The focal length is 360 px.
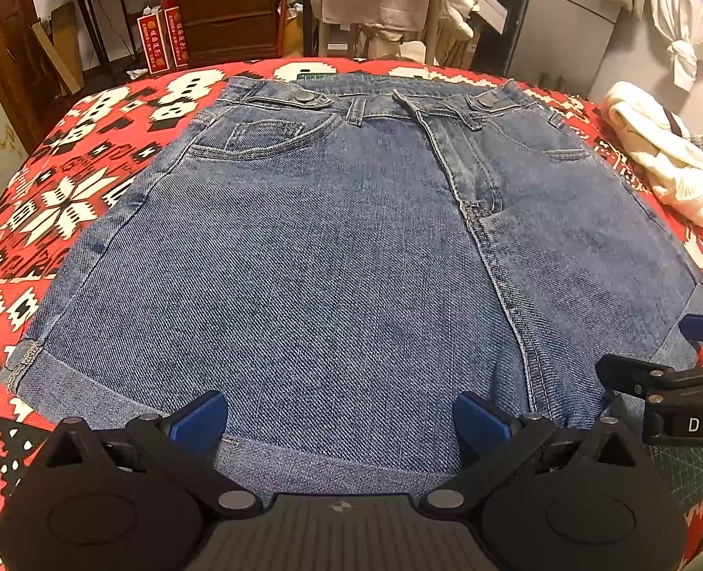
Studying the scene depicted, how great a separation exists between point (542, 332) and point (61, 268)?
29.1cm

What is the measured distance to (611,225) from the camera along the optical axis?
226 millimetres

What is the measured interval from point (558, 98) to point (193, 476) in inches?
21.93

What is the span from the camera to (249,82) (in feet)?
0.961

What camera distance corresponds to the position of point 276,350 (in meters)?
0.156

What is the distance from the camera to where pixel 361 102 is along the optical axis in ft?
0.917

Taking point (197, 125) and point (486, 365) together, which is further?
point (197, 125)

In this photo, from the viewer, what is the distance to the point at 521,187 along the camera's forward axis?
232mm

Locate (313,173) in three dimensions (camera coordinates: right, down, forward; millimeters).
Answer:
(-24, -74, 224)

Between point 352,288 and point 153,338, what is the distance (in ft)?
0.339

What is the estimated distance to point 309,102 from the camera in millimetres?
270

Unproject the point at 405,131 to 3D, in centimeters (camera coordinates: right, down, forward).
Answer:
(4.2, -11.9, 25.4)

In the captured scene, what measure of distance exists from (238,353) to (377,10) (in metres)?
1.025

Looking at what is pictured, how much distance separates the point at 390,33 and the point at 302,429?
177.0 centimetres

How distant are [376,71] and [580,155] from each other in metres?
0.241

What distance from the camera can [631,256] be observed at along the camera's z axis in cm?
21.0

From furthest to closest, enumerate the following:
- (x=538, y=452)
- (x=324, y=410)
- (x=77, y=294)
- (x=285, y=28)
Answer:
(x=285, y=28)
(x=77, y=294)
(x=324, y=410)
(x=538, y=452)

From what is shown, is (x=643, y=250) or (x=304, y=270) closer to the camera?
(x=304, y=270)

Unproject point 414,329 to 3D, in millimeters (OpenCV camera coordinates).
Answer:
(30, 21, 166)

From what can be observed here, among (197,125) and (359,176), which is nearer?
(359,176)

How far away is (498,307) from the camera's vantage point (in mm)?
175

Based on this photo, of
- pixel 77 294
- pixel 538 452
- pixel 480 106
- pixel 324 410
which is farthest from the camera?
pixel 480 106

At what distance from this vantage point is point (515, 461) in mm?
70
